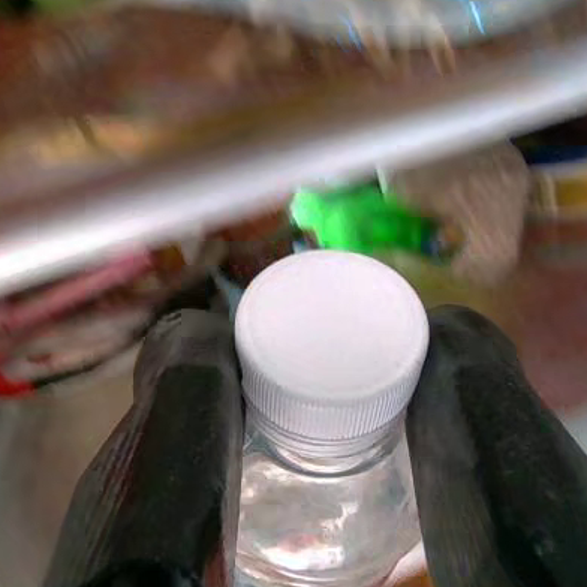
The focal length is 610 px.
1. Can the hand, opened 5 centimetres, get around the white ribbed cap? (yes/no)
yes
